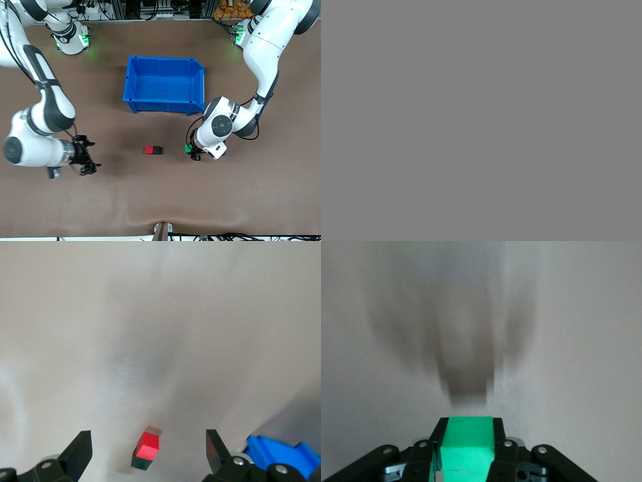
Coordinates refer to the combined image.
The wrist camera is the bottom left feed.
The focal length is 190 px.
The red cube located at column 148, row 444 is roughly 4 cm across.
